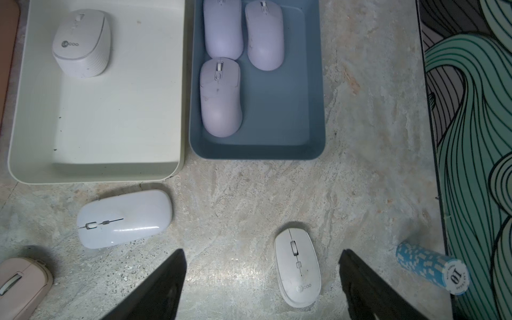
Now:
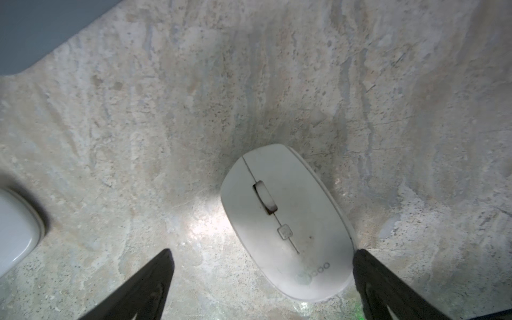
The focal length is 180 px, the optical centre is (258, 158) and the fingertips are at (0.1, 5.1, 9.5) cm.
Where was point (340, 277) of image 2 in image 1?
[314, 293]
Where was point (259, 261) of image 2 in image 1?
[282, 275]
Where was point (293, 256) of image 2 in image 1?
[299, 276]
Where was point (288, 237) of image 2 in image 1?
[299, 267]
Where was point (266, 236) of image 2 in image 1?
[290, 264]
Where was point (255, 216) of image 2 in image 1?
[288, 254]
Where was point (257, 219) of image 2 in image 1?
[289, 255]
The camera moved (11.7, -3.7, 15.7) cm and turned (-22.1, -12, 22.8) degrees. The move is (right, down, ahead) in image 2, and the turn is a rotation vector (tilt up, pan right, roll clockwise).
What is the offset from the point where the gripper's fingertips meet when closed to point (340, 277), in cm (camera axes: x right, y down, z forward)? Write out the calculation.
In image 1: (314, 293)
Lens distortion: small, but non-square pixels can throw off triangulation
Estimated depth ≈ 8.8 cm
Right of the camera ≈ 4.0 cm
Down from the camera ≈ 5.4 cm
From the fingertips = (right, down, depth) - fingertips = (4.0, 5.4, 8.8) - (0.1, 5.1, 9.5) = (3.9, 0.3, -0.7) cm
Is that point where the fingertips would close? maybe
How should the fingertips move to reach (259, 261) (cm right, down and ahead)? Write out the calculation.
In image 1: (282, 275)
Lens distortion: small, but non-square pixels can throw off triangulation
Estimated depth ≈ 9.5 cm
Right of the camera ≈ 0.1 cm
Down from the camera ≈ 5.1 cm
From the fingertips = (right, down, depth) - fingertips = (0.1, 5.1, 9.5) - (0.1, 5.1, 9.5) = (0.0, 0.0, 0.0) cm
Is that point where the fingertips would close? yes
